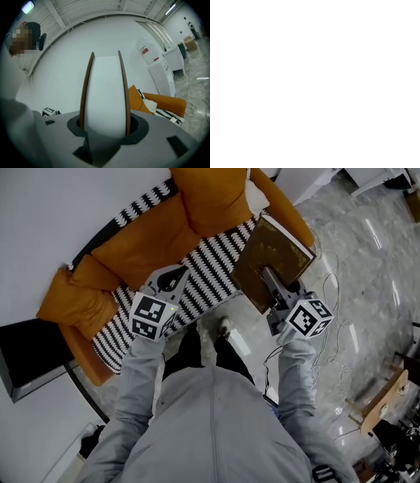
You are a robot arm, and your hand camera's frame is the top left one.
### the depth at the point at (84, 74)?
The point at (84, 74) sits 70.8 cm from the camera.

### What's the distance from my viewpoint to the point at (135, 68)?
From the viewpoint of this photo, the point at (135, 68) is 75.3 cm away.

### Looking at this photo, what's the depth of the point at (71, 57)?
From the lens, the point at (71, 57) is about 71.0 cm away.

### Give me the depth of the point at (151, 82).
Measured from the camera, the point at (151, 82) is 75.8 cm away.

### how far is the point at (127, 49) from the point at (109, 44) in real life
The estimated distance from the point at (127, 49) to the point at (109, 44) is 32.2 cm.

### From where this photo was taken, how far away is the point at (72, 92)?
The range from the camera to the point at (72, 92) is 69.7 cm.

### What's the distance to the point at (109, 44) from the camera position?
In this image, the depth of the point at (109, 44) is roughly 74.9 cm.

